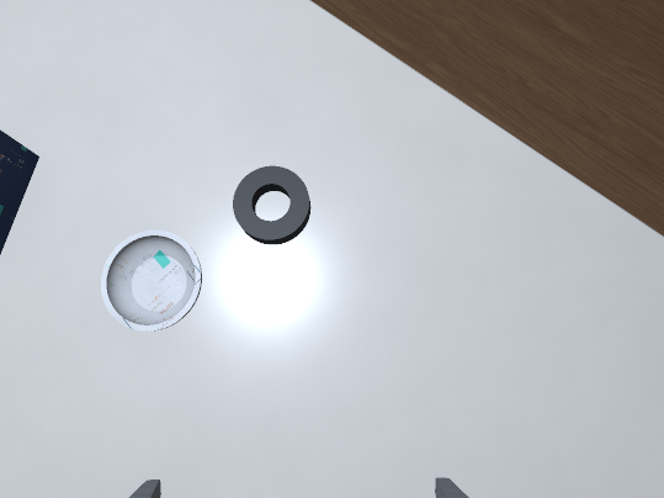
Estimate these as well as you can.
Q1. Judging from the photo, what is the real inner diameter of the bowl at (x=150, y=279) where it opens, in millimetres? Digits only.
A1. 72

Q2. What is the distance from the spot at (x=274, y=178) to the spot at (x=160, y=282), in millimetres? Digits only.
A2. 128

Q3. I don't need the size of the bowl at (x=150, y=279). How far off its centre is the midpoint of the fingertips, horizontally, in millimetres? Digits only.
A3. 170

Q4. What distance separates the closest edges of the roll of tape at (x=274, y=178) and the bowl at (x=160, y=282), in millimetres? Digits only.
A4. 42

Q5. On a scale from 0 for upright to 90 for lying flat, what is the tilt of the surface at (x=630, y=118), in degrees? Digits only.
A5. 90

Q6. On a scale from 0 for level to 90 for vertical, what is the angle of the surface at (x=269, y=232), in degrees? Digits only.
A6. 2

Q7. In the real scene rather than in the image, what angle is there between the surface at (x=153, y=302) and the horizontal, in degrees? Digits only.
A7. 0

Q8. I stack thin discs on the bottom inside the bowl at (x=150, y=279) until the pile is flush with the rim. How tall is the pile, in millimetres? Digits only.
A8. 20

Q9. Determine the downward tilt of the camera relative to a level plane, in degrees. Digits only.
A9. 78

